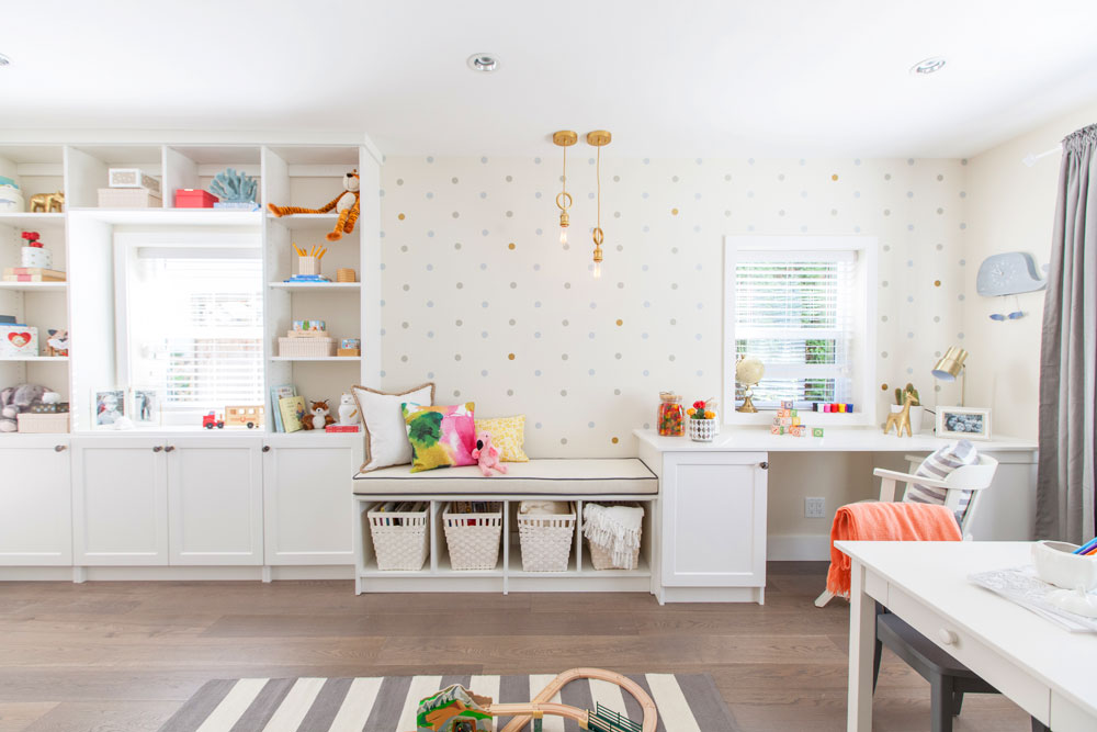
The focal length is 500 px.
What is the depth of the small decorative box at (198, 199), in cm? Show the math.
Edges: (173, 198), (218, 198)
Real span ≈ 24.4 cm
Span in the image = 218 − 173 = 45 px
Distance from the camera = focal length × real span ÷ span in the image = 500 × 24.4 ÷ 45 = 271.1 cm
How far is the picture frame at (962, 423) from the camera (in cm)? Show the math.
Edges: (935, 422), (990, 424)
Real span ≈ 30.2 cm
Span in the image = √((990 − 935)² + (424 − 422)²) = 55 px
Distance from the camera = focal length × real span ÷ span in the image = 500 × 30.2 ÷ 55 = 274.5 cm
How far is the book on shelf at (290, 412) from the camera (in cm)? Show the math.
Edges: (291, 396), (291, 432)
Real span ≈ 20.8 cm
Span in the image = 432 − 396 = 36 px
Distance from the camera = focal length × real span ÷ span in the image = 500 × 20.8 ÷ 36 = 288.9 cm
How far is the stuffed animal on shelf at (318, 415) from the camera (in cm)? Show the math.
Edges: (301, 421), (335, 421)
Real span ≈ 20.0 cm
Span in the image = 335 − 301 = 34 px
Distance from the camera = focal length × real span ÷ span in the image = 500 × 20.0 ÷ 34 = 294.1 cm
